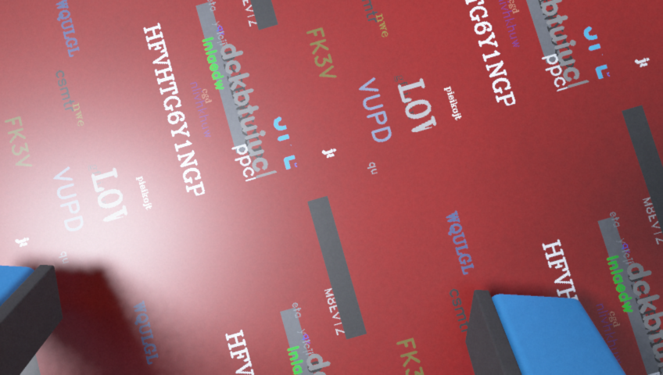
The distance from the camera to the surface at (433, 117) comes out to 94 mm.
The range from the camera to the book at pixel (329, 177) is 94 mm.
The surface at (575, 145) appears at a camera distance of 93 mm.
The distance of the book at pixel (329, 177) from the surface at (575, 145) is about 40 mm.
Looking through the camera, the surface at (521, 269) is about 92 mm away.
